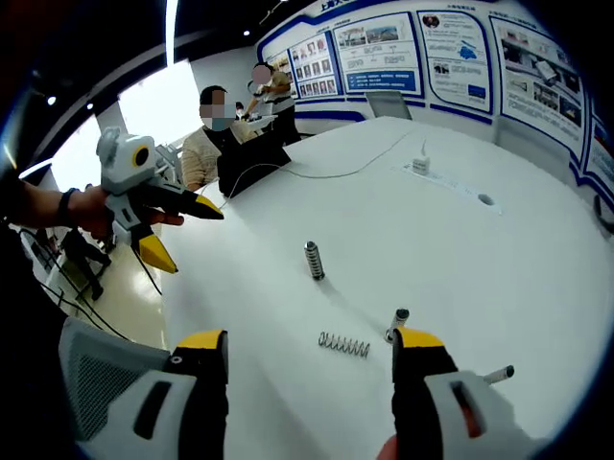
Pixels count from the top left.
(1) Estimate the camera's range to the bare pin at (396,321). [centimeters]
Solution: Looks like 14.5 cm.
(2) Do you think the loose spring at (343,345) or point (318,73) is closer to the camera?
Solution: The loose spring at (343,345), I think.
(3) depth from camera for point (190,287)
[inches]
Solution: The camera is 11.2 in from point (190,287).
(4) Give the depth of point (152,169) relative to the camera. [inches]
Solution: Its depth is about 7.7 in.
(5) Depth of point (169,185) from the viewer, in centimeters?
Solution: 22.3 cm.
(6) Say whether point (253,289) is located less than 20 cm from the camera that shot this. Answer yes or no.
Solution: no
